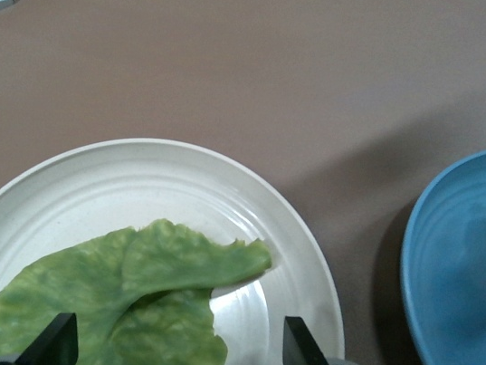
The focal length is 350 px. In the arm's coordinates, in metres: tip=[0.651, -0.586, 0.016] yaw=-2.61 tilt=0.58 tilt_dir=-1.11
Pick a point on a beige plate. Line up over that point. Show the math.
Beige plate: pixel (137, 174)
Where the gripper would land: (181, 336)
Error right in the picture ≈ -0.027 m
Error up in the picture ≈ 0.092 m
Picture right, in the arm's axes = (cos(yaw), sin(yaw)) = (cos(-2.61), sin(-2.61)) = (-0.862, -0.507)
Picture up, in the arm's axes = (-sin(yaw), cos(yaw)) = (0.507, -0.862)
Move = error right × picture right + error up × picture up = -0.027 × (-0.862, -0.507) + 0.092 × (0.507, -0.862) = (0.070, -0.066) m
New position = tip + move = (0.651, -0.586) + (0.070, -0.066) = (0.721, -0.652) m
Distance to move = √(0.070² + (-0.066)²) = 0.096 m
Lined up already (within 0.02 m)? 0.096 ≥ 0.02, so no
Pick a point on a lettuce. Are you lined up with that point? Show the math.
Lettuce: pixel (128, 315)
Where the gripper would land: (181, 336)
Error right in the picture ≈ -0.027 m
Error up in the picture ≈ 0.010 m
Picture right, in the arm's axes = (cos(yaw), sin(yaw)) = (cos(-2.61), sin(-2.61)) = (-0.862, -0.507)
Picture up, in the arm's axes = (-sin(yaw), cos(yaw)) = (0.507, -0.862)
Move = error right × picture right + error up × picture up = -0.027 × (-0.862, -0.507) + 0.010 × (0.507, -0.862) = (0.028, 0.005) m
New position = tip + move = (0.651, -0.586) + (0.028, 0.005) = (0.679, -0.581) m
Distance to move = √(0.028² + 0.005²) = 0.028 m
Lined up (within 0.02 m)? 0.028 ≥ 0.02, so no
